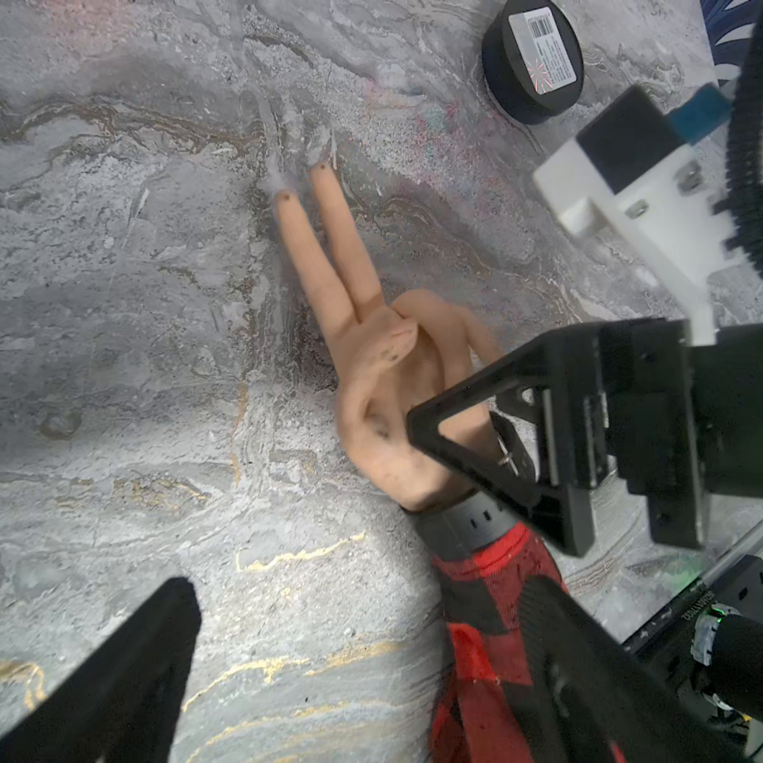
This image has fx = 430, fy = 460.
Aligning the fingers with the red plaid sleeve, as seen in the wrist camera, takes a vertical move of 16.2 cm down.
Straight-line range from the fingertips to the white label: 34.6 cm.
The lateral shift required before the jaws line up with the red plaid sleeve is 6.4 cm right.
